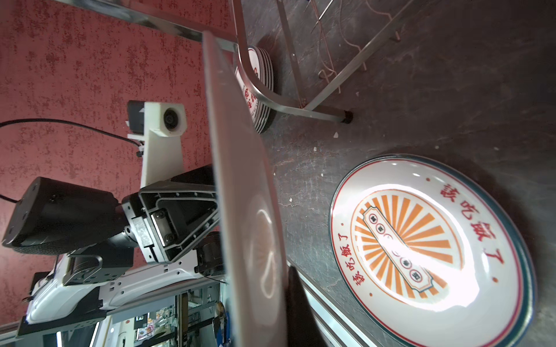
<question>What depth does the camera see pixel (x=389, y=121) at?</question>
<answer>22.5 centimetres</answer>
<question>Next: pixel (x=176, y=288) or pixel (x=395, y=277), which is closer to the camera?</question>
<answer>pixel (x=395, y=277)</answer>
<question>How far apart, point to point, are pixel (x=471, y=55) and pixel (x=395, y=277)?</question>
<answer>20.9 centimetres</answer>
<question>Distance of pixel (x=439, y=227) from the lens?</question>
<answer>18.0 centimetres</answer>
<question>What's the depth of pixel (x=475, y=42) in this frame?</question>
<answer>16.3 centimetres</answer>
